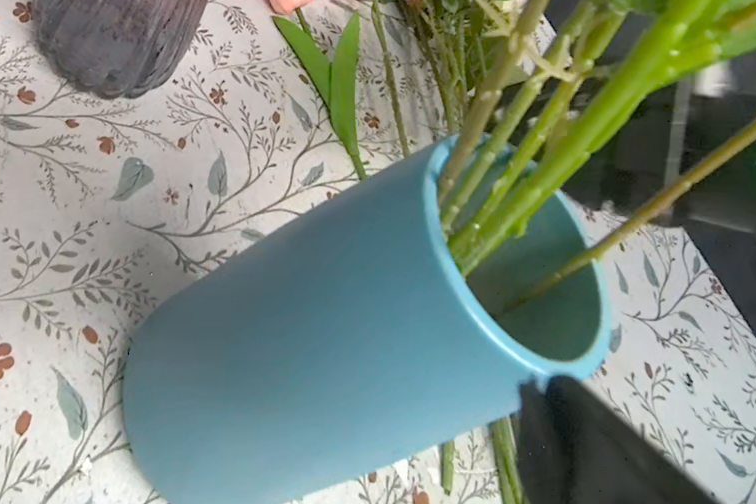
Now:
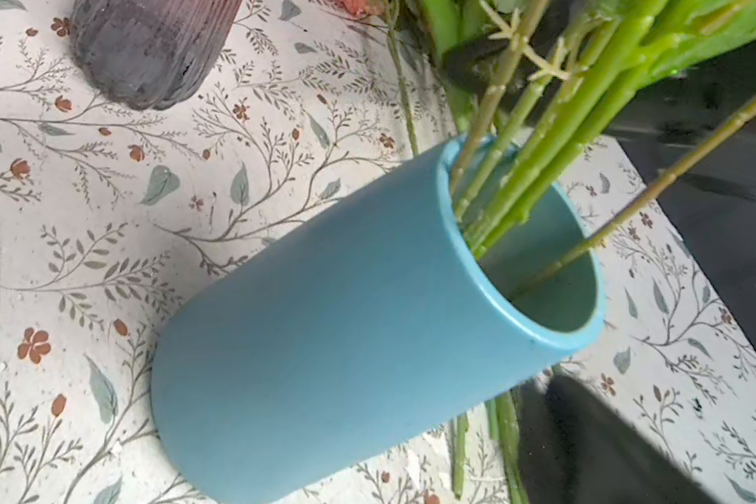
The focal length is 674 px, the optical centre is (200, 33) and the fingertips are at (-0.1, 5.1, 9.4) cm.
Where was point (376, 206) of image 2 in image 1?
[358, 212]
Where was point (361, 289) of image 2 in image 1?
[341, 306]
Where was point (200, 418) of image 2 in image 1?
[176, 430]
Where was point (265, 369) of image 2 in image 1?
[240, 387]
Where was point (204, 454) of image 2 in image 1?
[181, 468]
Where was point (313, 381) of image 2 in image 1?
[291, 402]
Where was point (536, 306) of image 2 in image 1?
[532, 325]
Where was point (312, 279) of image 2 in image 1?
[292, 286]
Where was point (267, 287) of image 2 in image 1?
[246, 293]
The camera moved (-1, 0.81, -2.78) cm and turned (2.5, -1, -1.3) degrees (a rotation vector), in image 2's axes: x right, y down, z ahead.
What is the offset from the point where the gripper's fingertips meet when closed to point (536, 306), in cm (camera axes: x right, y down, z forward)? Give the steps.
Match in image 1: (532, 325)
Lens distortion: small
Corrected for the turn = (532, 325) rotated by (-2.5, 1, 1.3) degrees = (547, 371)
Shift in y = 371 − 306 = 65 px
Pixels from centre = 371 − 33 = 338 px
Depth = (focal length × move down − pixels from centre × move ahead) ÷ shift = (674 × 0.81 − 338 × (-2.78)) ÷ 65 = (545.94 − (-939.64)) ÷ 65 = 1485.58 ÷ 65 = 22.9 cm
Right of the camera ≈ 11.4 cm
Down from the camera ≈ 8.7 cm
Offset = (right, down, depth) − fingertips = (11.4, 8.7, 22.9) − (-0.1, 5.1, 9.4) = (11.5, 3.6, 13.5) cm
Between the fingers? no
